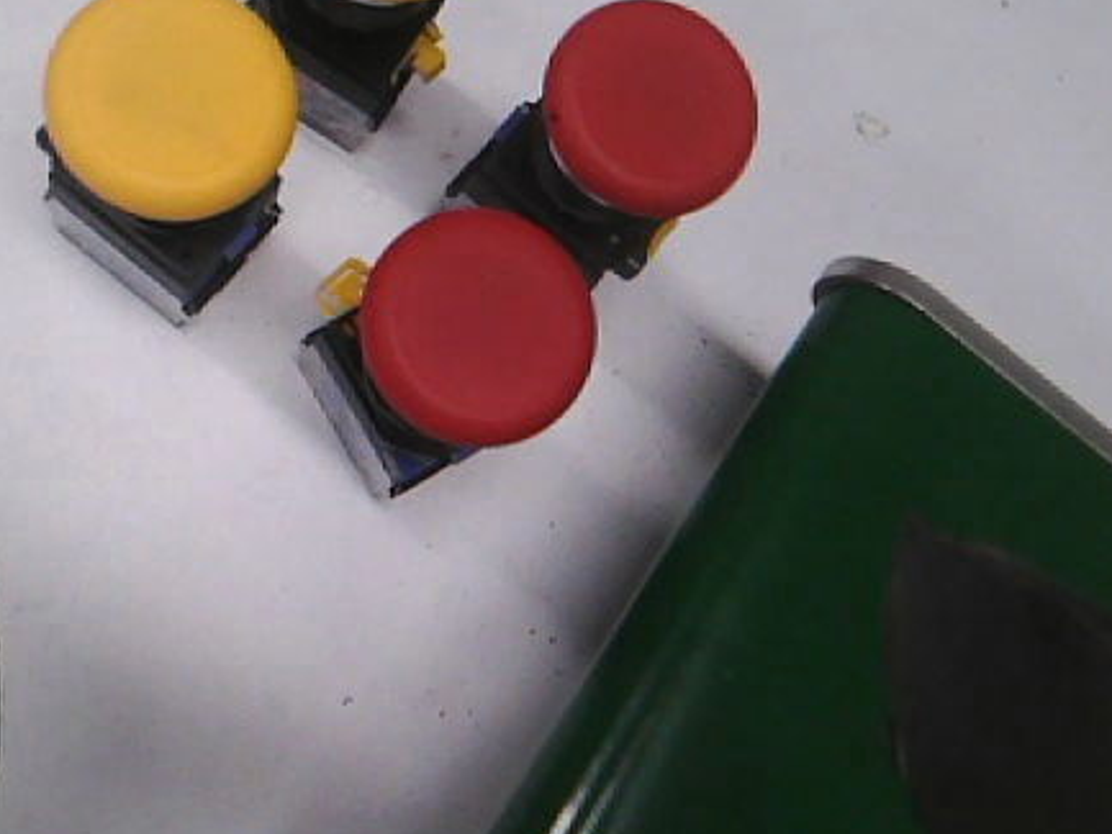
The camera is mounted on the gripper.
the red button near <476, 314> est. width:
4 cm
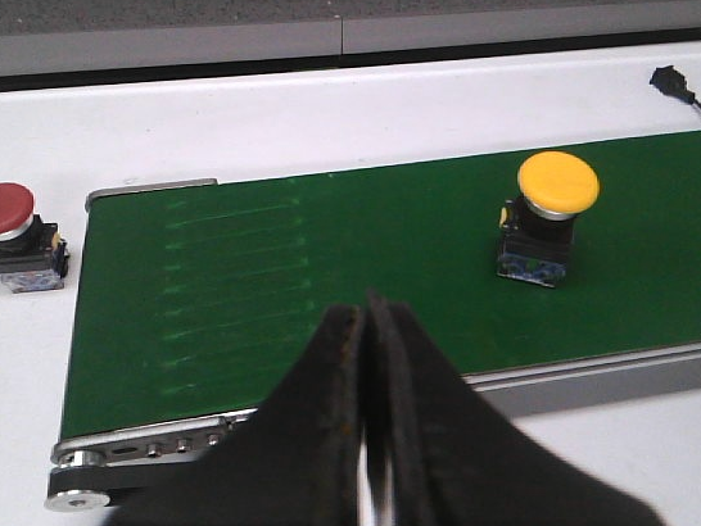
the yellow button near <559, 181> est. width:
4 cm
